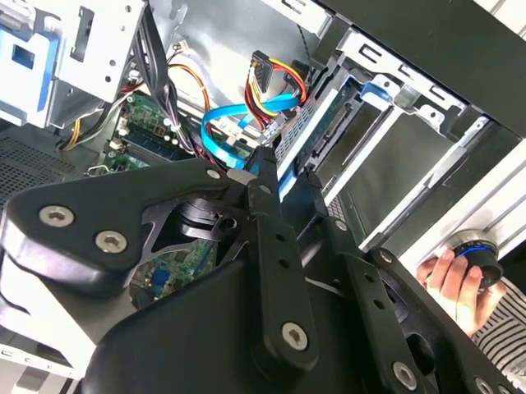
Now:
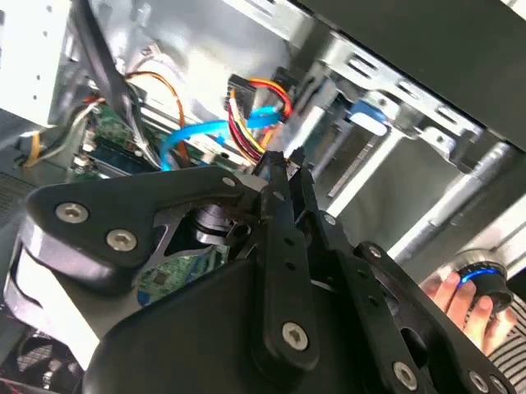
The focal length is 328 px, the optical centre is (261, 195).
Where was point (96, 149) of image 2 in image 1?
[130, 134]
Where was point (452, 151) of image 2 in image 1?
[442, 124]
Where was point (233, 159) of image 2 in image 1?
[251, 145]
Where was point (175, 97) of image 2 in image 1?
[201, 86]
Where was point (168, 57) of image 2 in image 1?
[194, 52]
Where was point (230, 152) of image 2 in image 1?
[248, 138]
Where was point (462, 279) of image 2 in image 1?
[456, 256]
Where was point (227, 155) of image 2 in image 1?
[245, 141]
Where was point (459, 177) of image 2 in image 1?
[449, 146]
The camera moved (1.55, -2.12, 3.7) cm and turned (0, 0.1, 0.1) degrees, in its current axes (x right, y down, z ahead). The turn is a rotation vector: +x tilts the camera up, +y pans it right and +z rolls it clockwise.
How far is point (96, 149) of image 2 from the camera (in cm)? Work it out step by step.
In image 1: (130, 134)
Lens distortion: small
Without the rotation = (130, 134) rotated by (0, -0.1, -0.1) degrees = (129, 134)
Parallax in x = 129 - 96 = 33 px
Pixels from centre = 129 - 261 = -132 px
Depth = (focal length * move right - pixels from centre * move ahead) / parallax = (328 * 1.55 - (-132) * 3.7) / 33 = (508.4 - (-488.4)) / 33 = 996.8 / 33 = 30.2 cm
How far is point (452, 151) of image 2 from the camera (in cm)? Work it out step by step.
In image 1: (442, 124)
Lens distortion: small
Without the rotation = (442, 124) rotated by (0, -0.1, -0.1) degrees = (441, 124)
Parallax in y = 124 - 151 = -27 px
Pixels from centre = 124 - 195 = -71 px
Depth = (focal length * move down - pixels from centre * move ahead) / parallax = (328 * (-2.12) - (-71) * 3.7) / (-27) = (-695.36 - (-262.7)) / (-27) = -432.66 / (-27) = 16.0 cm
